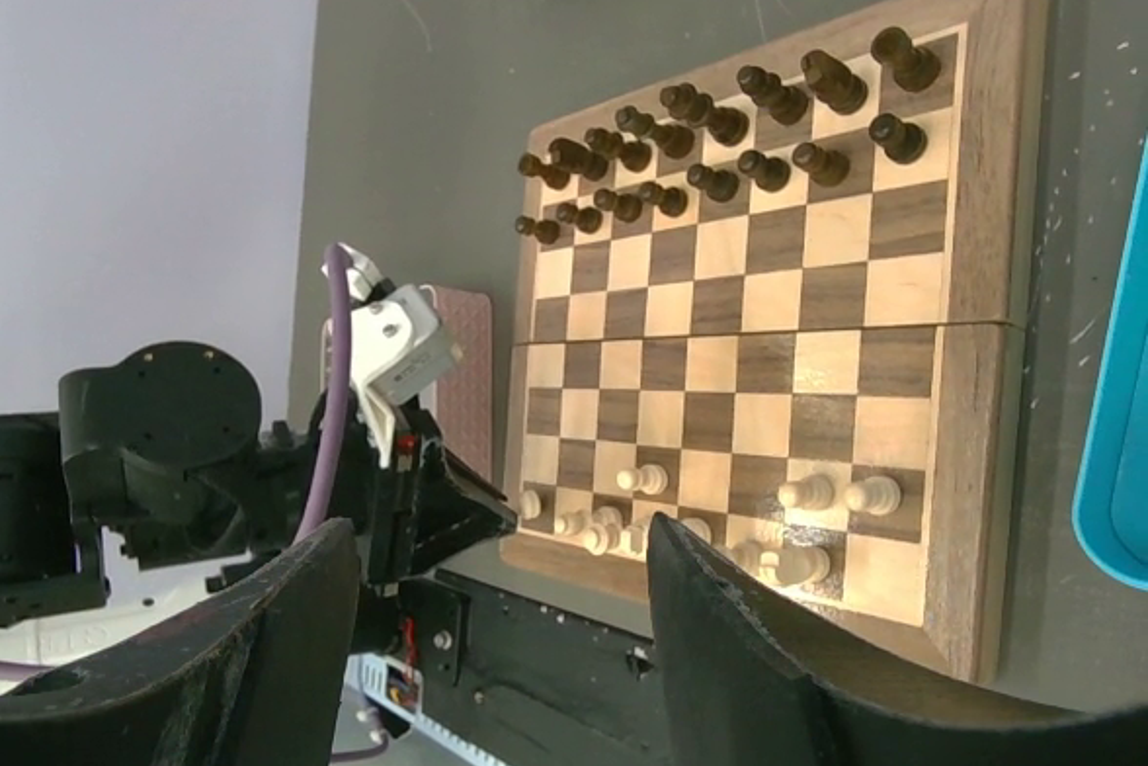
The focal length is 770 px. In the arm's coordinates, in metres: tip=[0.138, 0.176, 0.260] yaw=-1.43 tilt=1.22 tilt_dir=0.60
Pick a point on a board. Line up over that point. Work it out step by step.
Board: pixel (746, 344)
Where the gripper would land: (957, 535)
Error right in the picture: about -0.088 m
Error up in the picture: about 0.091 m
Picture right, in the arm's axes = (cos(yaw), sin(yaw)) = (cos(-1.43), sin(-1.43)) = (0.140, -0.990)
Picture up, in the arm's axes = (-sin(yaw), cos(yaw)) = (0.990, 0.140)
Move = error right * picture right + error up * picture up = -0.088 * (0.140, -0.990) + 0.091 * (0.990, 0.140) = (0.078, 0.100) m
Target = tip + move = (0.138, 0.176) + (0.078, 0.100) = (0.216, 0.276) m
Length of the move = sqrt(0.078^2 + 0.100^2) = 0.127 m
Lined up already (within 0.02 m)? 0.127 >= 0.02, so no
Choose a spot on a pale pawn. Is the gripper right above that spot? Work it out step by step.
Pale pawn: pixel (877, 497)
Where the gripper would land: (957, 535)
Error right in the picture: about -0.024 m
Error up in the picture: about 0.015 m
Picture right, in the arm's axes = (cos(yaw), sin(yaw)) = (cos(-1.43), sin(-1.43)) = (0.140, -0.990)
Picture up, in the arm's axes = (-sin(yaw), cos(yaw)) = (0.990, 0.140)
Move = error right * picture right + error up * picture up = -0.024 * (0.140, -0.990) + 0.015 * (0.990, 0.140) = (0.011, 0.026) m
Target = tip + move = (0.138, 0.176) + (0.011, 0.026) = (0.149, 0.202) m
Length of the move = sqrt(0.011^2 + 0.026^2) = 0.028 m
Lined up (within 0.02 m)? 0.028 >= 0.02, so no
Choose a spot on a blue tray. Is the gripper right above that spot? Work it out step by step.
Blue tray: pixel (1111, 493)
Where the gripper would land: (957, 535)
Error right in the picture: about 0.047 m
Error up in the picture: about 0.016 m
Picture right, in the arm's axes = (cos(yaw), sin(yaw)) = (cos(-1.43), sin(-1.43)) = (0.140, -0.990)
Picture up, in the arm's axes = (-sin(yaw), cos(yaw)) = (0.990, 0.140)
Move = error right * picture right + error up * picture up = 0.047 * (0.140, -0.990) + 0.016 * (0.990, 0.140) = (0.022, -0.044) m
Target = tip + move = (0.138, 0.176) + (0.022, -0.044) = (0.160, 0.132) m
Length of the move = sqrt(0.022^2 + (-0.044)^2) = 0.049 m
Lined up (within 0.02 m)? 0.049 >= 0.02, so no
